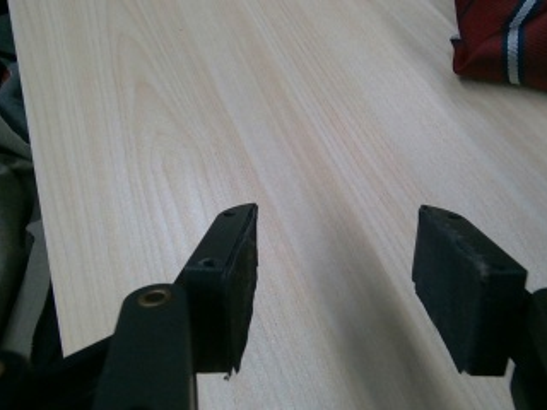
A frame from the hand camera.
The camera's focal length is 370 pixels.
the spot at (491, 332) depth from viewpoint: 0.067 m
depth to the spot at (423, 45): 0.164 m
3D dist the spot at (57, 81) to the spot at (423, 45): 0.203 m
